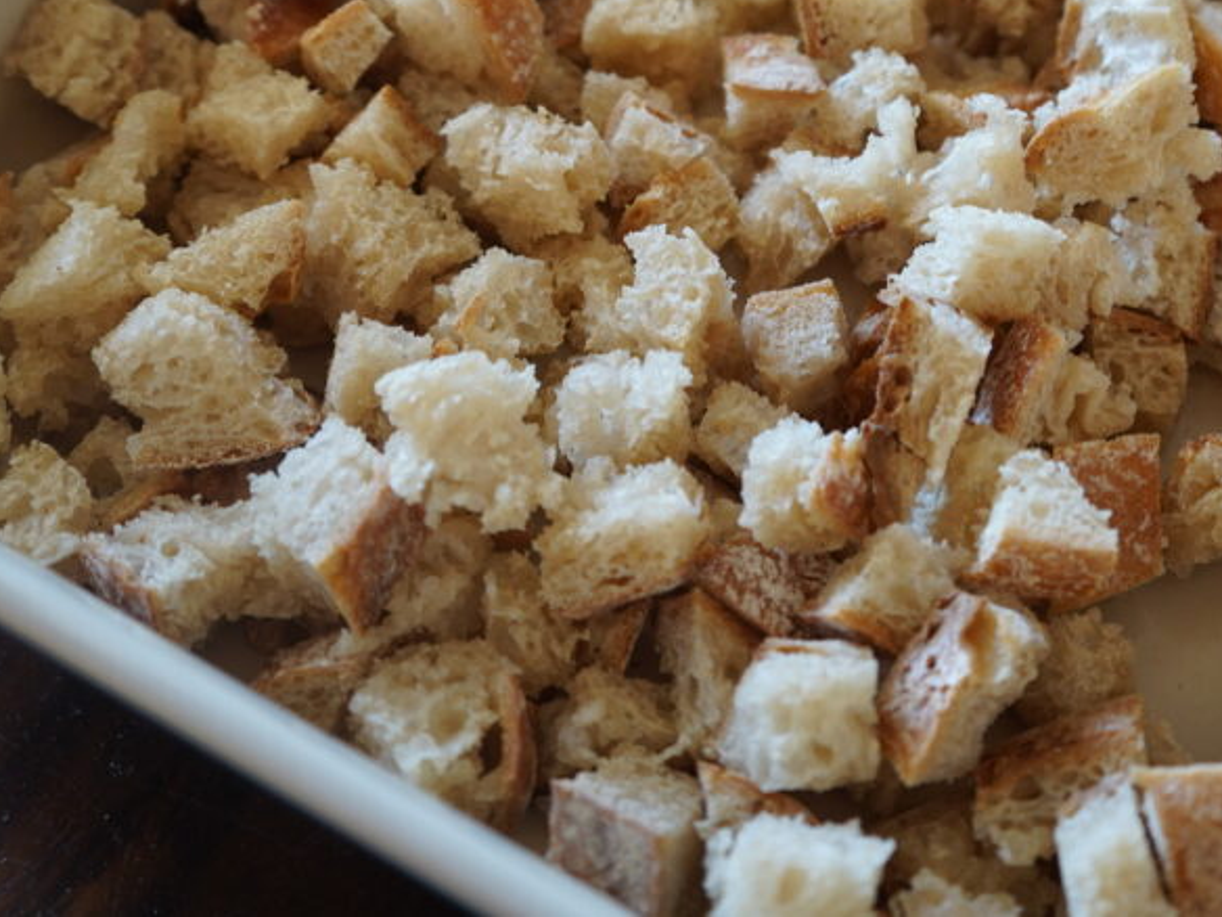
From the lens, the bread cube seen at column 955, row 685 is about 0.32 m away.
